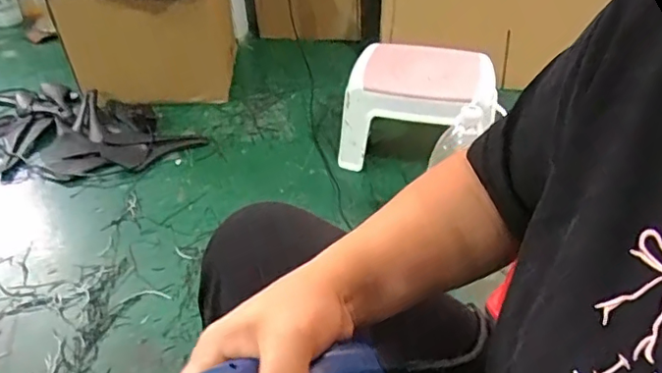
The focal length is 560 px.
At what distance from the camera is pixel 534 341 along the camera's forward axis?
0.930ft

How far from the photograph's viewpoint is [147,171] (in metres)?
1.219

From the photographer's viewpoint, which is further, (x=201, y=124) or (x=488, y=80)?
(x=201, y=124)

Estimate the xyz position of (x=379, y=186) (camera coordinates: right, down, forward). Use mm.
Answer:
(104, -1, 1205)

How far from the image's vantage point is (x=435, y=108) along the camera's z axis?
1.093 meters

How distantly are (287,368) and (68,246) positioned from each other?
0.900m

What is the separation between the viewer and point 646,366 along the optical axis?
0.232 meters

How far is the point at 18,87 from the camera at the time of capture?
145.2cm

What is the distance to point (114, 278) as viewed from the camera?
1.002 metres

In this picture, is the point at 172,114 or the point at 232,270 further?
the point at 172,114

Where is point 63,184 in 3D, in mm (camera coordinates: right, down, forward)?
(-561, -5, 1175)

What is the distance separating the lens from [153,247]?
1063mm

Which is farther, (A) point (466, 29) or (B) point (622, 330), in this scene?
(A) point (466, 29)

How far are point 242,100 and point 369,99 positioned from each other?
16.98 inches

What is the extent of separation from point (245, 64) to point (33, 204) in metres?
0.650

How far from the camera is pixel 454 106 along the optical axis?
1.094 meters

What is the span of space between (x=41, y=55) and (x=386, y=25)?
3.224ft

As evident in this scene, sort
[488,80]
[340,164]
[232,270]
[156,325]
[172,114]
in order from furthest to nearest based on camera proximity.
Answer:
[172,114]
[340,164]
[488,80]
[156,325]
[232,270]

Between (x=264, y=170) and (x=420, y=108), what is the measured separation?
1.173 feet

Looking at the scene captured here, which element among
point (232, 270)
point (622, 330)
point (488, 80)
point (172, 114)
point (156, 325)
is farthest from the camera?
point (172, 114)

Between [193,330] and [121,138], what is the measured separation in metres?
0.565

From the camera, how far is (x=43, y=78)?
1503 millimetres

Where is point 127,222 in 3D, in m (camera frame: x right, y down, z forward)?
(-0.404, 0.071, 1.113)
